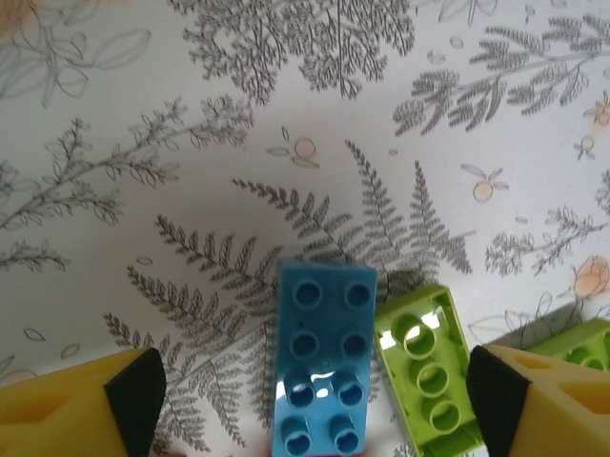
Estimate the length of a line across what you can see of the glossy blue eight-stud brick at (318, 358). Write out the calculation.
Real span ≈ 3.2 cm
Edges: (276, 357), (370, 361)
Span in the image = sqrt((370 - 276)^2 + (361 - 357)^2) = 94 px
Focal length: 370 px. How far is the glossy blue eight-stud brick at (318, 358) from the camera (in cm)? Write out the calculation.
Depth = focal length * real span / span in the image = 370 * 3.2 / 94 = 12.6 cm
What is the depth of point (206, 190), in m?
0.129
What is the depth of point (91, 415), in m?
0.066
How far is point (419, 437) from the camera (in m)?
0.144
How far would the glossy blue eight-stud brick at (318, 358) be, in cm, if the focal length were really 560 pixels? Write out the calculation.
Depth = focal length * real span / span in the image = 560 * 3.2 / 94 = 19.1 cm
